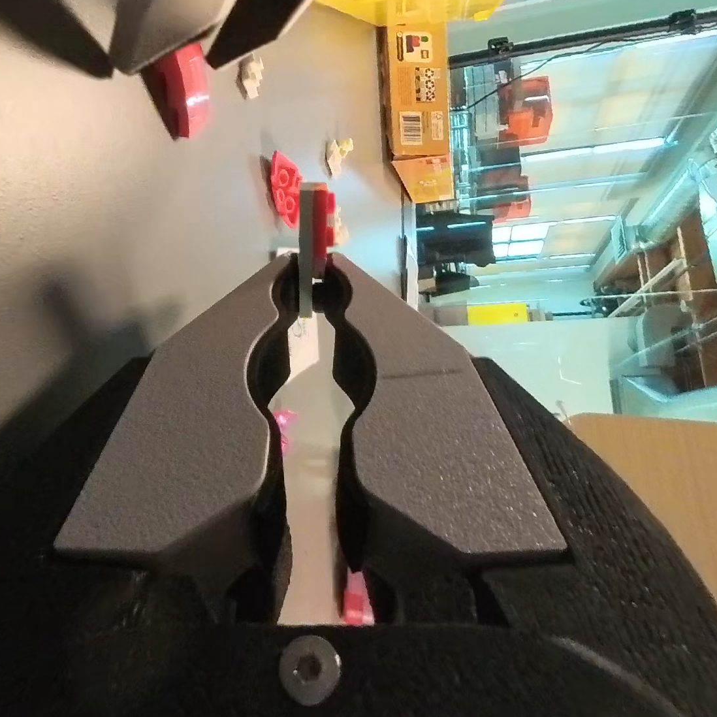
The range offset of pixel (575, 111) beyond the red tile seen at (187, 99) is 478.1 centimeters.
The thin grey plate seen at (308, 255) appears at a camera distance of 12.1 centimeters.
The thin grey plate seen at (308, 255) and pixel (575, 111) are 568.8 centimeters apart.
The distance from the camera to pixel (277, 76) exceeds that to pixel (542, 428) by 12.7 centimeters.
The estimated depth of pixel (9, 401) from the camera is 8.4 centimeters.
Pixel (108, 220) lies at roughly 10.7 centimeters from the camera.
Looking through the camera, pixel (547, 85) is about 395.2 centimeters away.
